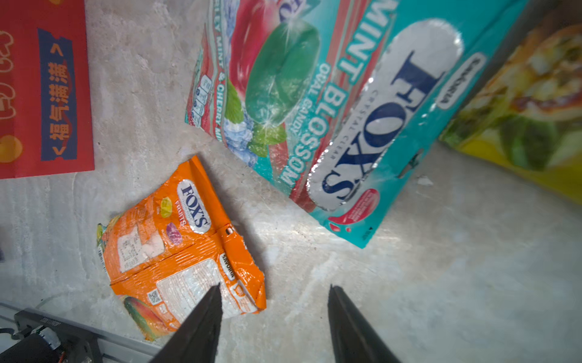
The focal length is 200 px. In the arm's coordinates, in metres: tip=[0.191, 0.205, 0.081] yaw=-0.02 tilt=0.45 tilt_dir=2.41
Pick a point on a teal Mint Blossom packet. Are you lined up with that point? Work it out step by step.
Teal Mint Blossom packet: pixel (346, 109)
Going straight down, the gripper lands at: (304, 234)
Error right in the picture ≈ 0.027 m
Error up in the picture ≈ 0.082 m
Picture right, in the arm's axes = (cos(yaw), sin(yaw)) = (cos(-0.02), sin(-0.02)) = (1.000, -0.020)
Picture up, in the arm's axes = (-sin(yaw), cos(yaw)) = (0.020, 1.000)
Move = error right × picture right + error up × picture up = 0.027 × (1.000, -0.020) + 0.082 × (0.020, 1.000) = (0.029, 0.081) m
New position = tip + move = (0.191, 0.205) + (0.029, 0.081) = (0.220, 0.286) m
Distance to move = √(0.029² + 0.081²) = 0.086 m
Lined up (within 0.02 m)? 0.086 ≥ 0.02, so no
